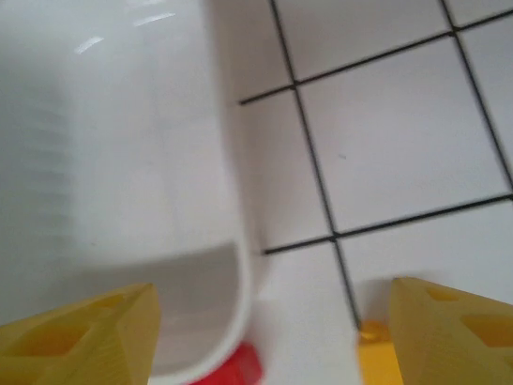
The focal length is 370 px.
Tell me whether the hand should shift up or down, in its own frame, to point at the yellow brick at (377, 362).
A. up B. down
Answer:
B
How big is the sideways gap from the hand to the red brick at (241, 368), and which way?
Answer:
left 1.4 cm
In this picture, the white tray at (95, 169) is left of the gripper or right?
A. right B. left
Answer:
B
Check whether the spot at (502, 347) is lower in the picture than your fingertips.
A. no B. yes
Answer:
B
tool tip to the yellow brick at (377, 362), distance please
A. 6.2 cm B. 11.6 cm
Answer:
B
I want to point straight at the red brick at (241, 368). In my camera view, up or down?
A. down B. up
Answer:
A
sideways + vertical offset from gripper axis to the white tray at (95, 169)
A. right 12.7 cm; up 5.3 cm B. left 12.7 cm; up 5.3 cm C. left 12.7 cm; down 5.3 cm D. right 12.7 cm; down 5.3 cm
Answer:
C
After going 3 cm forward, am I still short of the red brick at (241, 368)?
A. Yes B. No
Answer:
A
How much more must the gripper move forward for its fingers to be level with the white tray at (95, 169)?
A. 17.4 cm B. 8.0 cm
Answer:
A
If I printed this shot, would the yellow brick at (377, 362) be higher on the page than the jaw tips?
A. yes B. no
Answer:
B
